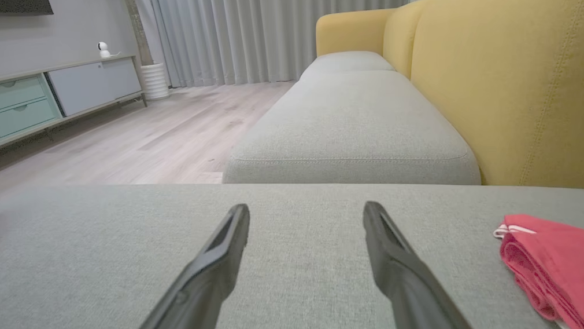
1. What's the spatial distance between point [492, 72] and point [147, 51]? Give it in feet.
Approximately 11.7 feet.
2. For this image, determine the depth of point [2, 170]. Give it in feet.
Approximately 5.7 feet.
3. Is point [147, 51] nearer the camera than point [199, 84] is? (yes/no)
Yes.
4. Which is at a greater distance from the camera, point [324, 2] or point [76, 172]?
Point [324, 2].
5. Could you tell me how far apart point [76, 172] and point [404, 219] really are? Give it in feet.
Approximately 6.0 feet.
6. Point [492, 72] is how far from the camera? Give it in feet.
Approximately 1.9 feet.
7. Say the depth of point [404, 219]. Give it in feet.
Approximately 1.0 feet.
